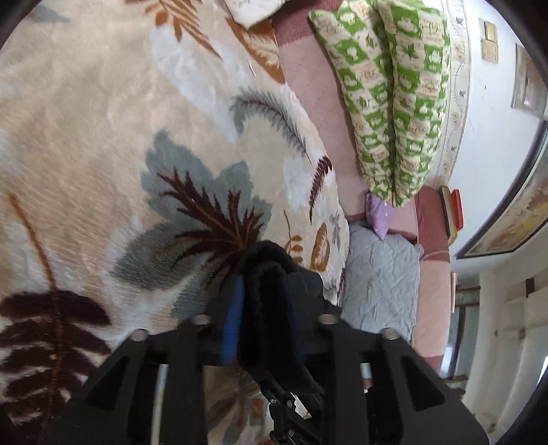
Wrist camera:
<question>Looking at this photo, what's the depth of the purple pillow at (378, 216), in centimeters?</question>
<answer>65.6 cm</answer>
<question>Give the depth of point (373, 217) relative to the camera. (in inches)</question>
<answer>26.0 in</answer>
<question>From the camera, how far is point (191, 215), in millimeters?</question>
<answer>130 mm</answer>
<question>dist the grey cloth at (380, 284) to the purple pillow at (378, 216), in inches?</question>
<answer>9.7 in</answer>
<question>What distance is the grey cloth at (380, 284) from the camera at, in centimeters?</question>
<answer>65.7 cm</answer>
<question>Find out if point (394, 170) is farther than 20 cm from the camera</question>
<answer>yes</answer>
